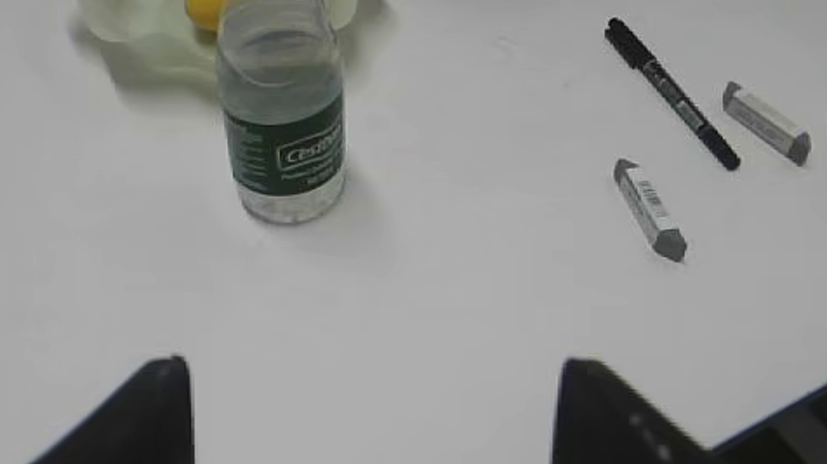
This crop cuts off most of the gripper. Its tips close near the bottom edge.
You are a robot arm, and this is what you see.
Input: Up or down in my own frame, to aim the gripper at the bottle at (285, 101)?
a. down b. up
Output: a
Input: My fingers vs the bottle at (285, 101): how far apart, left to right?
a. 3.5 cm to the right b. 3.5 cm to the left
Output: b
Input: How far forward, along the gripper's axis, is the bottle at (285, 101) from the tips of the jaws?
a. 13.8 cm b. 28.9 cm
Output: b
